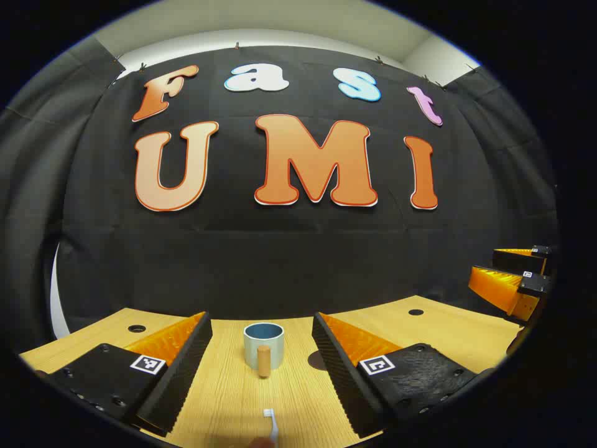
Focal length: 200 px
Less than 17 inches from the camera: is that where the cup near (263, 346) is?
A) Yes
B) No

A) Yes

Less than 50 inches from the camera: is that where the point at (348, 224) is?
A) Yes
B) No

A) Yes

Less than 9 inches from the camera: is that where the point at (306, 94) is?
A) No
B) Yes

A) No

Less than 10 inches from the camera: is that where the point at (316, 290) is?
A) No
B) Yes

A) No

Less than 5 inches from the camera: is that where the point at (321, 371) is?
A) Yes
B) No

B) No

Less than 10 inches from the camera: is that where the point at (362, 239) is?
A) No
B) Yes

A) No

